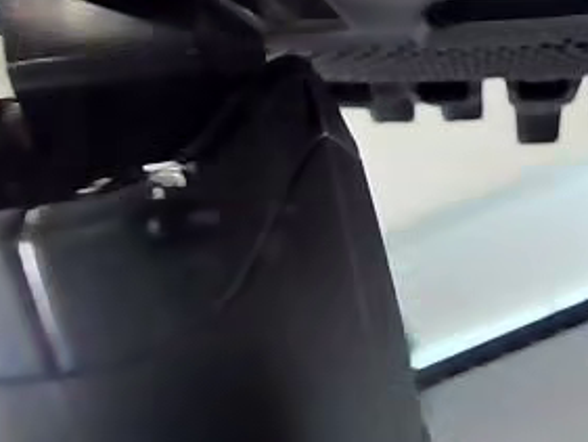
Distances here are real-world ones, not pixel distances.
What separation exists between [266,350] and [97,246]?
17 millimetres

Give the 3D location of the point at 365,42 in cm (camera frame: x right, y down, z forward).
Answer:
(0.8, -2.0, 7.1)

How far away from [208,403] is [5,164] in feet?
0.09

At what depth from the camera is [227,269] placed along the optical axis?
0.184 feet

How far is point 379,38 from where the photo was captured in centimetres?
7.0

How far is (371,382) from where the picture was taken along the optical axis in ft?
0.24

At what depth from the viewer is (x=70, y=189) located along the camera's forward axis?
6.2 centimetres

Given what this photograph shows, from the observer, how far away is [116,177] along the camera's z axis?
56 millimetres

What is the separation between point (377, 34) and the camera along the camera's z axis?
0.224ft

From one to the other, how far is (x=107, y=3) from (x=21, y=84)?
1.2 cm

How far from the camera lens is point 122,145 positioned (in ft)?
0.20

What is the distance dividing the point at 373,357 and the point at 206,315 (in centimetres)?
2.6

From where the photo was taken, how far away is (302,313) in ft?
0.21

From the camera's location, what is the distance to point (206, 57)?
2.36 inches

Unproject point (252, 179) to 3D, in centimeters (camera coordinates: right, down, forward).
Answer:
(-0.4, -0.4, 5.8)

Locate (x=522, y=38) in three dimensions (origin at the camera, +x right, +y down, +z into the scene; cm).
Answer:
(2.7, -2.2, 7.1)

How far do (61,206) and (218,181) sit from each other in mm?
11
